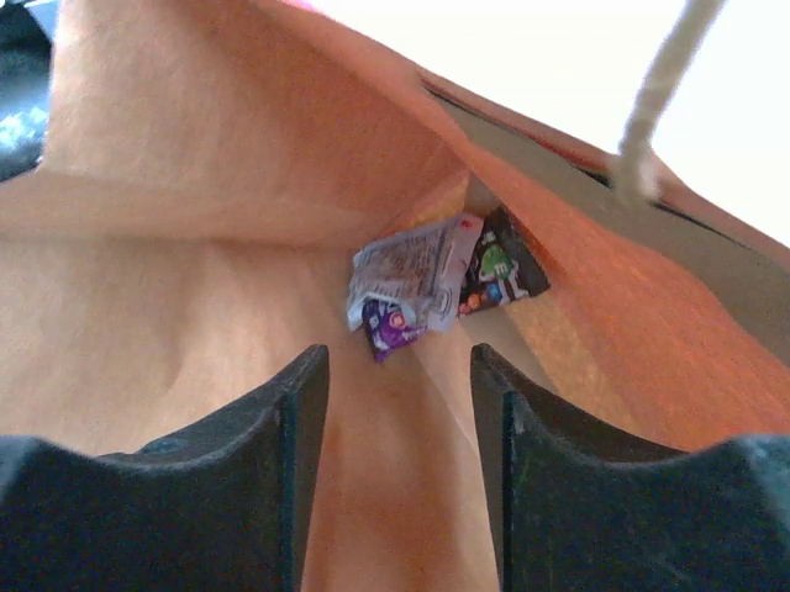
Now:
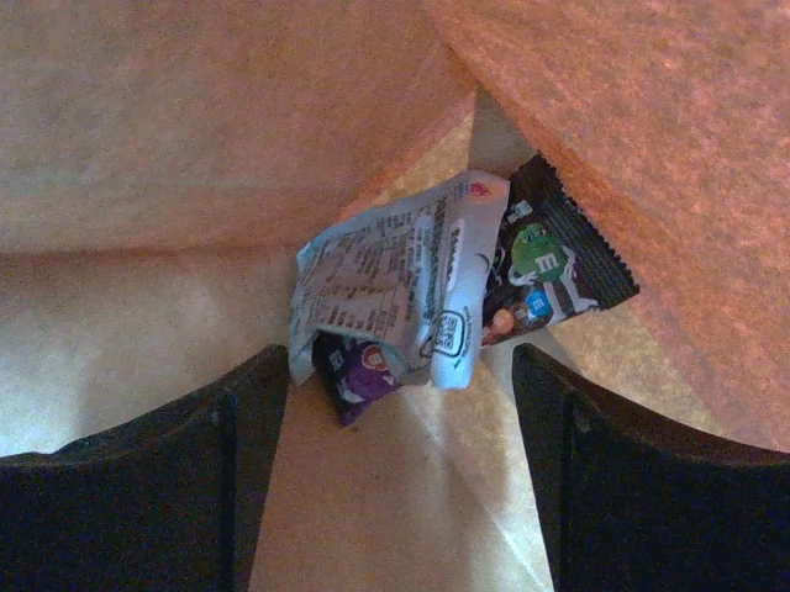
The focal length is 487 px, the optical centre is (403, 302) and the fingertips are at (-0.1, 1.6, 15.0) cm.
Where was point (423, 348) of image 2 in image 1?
[426, 310]
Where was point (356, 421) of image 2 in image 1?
[383, 361]
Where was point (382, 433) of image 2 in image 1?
[397, 369]
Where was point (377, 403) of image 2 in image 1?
[395, 351]
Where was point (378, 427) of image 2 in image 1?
[395, 365]
